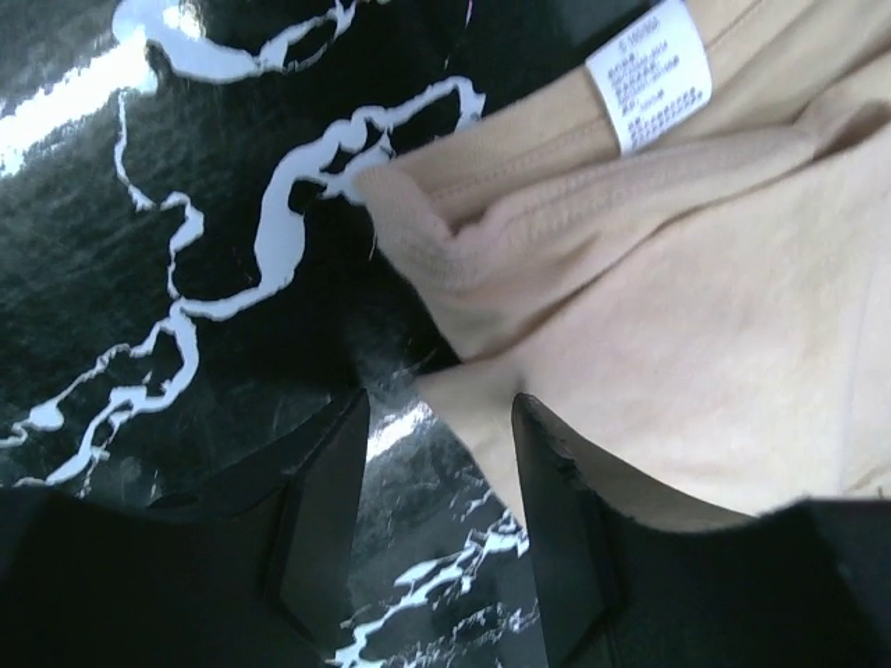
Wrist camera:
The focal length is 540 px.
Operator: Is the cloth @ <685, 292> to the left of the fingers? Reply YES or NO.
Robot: NO
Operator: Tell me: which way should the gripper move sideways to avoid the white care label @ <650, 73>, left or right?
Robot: left
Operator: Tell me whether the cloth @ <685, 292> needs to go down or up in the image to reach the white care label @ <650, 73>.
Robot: up
